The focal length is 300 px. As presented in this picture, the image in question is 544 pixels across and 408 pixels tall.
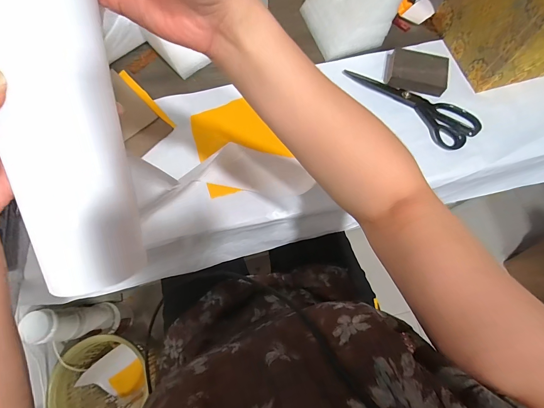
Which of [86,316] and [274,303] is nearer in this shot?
[274,303]

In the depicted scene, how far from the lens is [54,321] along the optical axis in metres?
0.723

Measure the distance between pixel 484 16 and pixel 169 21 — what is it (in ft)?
1.763

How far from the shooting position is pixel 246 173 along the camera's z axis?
47.2cm

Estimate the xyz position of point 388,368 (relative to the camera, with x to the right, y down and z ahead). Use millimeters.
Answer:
(75, 107, 191)

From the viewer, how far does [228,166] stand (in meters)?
0.475

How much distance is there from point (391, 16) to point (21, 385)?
69.5 centimetres

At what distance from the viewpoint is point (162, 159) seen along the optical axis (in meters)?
0.473

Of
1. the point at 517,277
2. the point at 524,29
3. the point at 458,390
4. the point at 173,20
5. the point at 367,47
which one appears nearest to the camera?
the point at 458,390

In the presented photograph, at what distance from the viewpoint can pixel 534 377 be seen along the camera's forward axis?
0.520ft

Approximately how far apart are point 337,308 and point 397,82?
439mm

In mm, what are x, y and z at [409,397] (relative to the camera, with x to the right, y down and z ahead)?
(80, 113, 172)

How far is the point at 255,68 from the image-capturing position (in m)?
0.228

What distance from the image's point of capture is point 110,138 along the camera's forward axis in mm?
181

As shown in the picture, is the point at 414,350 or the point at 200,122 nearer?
the point at 414,350

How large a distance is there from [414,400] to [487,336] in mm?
60

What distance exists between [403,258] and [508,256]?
1.225 m

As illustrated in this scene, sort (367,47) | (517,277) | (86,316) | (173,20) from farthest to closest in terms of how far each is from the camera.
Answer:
(517,277) → (86,316) → (367,47) → (173,20)

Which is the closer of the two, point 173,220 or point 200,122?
point 173,220

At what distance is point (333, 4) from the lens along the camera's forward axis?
53.7cm

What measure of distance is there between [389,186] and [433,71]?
14.88 inches

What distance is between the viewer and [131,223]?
0.201 m

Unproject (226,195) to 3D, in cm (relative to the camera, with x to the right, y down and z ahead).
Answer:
(-7.2, -1.4, 46.8)
